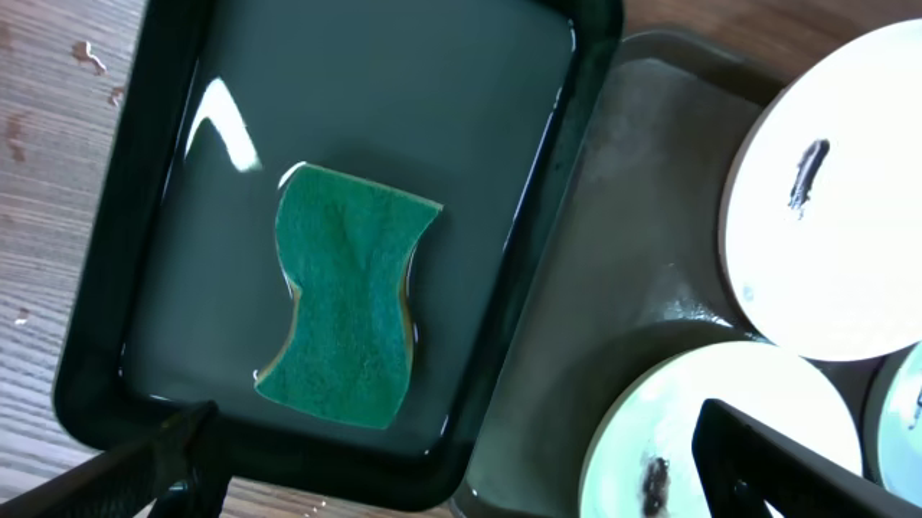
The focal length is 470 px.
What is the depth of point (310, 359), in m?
0.219
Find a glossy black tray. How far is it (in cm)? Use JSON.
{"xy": [497, 310], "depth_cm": 24.6}
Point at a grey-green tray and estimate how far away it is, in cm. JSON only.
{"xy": [633, 216], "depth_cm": 26.2}
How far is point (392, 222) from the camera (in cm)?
21.3
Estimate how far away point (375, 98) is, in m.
0.231
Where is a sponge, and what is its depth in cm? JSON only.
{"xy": [346, 294], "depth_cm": 21.6}
